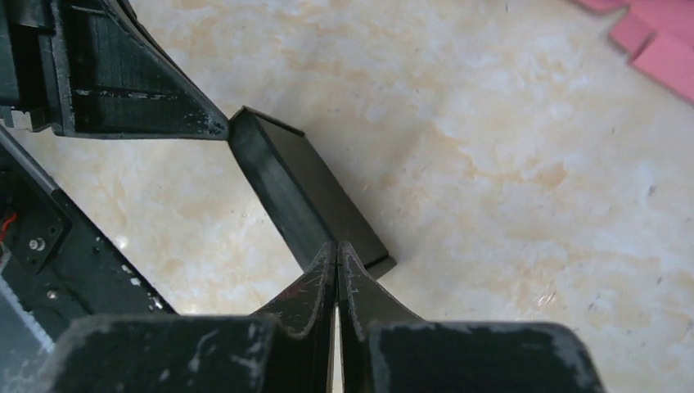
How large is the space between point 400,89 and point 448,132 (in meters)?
0.050

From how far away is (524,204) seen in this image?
24.3cm

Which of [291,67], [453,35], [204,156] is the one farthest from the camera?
[204,156]

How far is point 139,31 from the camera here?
0.634 feet

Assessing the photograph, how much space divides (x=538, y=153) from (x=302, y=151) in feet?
0.542

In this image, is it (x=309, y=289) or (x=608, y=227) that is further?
(x=608, y=227)

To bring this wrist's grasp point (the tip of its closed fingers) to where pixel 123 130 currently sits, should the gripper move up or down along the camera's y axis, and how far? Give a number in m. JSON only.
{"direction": "up", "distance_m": 0.058}

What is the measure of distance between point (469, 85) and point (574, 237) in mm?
127

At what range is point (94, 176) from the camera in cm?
35.9

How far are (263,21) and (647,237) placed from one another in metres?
0.332

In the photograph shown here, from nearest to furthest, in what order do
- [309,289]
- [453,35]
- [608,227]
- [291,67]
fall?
1. [309,289]
2. [608,227]
3. [453,35]
4. [291,67]

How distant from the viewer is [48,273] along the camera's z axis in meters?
0.361

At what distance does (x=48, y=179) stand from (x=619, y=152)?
525mm

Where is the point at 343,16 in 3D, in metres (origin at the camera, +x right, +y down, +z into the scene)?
(-0.003, -0.149, 0.289)

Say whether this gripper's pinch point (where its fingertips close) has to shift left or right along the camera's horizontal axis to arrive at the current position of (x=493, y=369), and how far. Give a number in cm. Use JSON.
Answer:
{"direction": "right", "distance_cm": 1.7}

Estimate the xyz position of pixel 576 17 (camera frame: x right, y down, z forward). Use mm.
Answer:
(157, -124, 239)

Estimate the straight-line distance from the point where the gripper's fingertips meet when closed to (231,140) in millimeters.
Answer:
114

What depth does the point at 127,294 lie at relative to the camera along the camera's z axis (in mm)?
336

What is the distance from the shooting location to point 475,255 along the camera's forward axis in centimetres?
25.0

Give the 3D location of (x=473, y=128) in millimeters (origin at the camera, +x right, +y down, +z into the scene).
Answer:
(91, -51, 255)

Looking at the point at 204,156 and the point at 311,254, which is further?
the point at 204,156

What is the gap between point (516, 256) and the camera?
0.242m

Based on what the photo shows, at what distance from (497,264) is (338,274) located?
0.177 meters

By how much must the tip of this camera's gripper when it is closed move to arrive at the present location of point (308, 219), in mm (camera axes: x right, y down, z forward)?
(-18, -8, 59)

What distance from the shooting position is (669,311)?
0.216 metres

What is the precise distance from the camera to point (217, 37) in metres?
0.324

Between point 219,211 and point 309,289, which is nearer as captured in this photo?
point 309,289
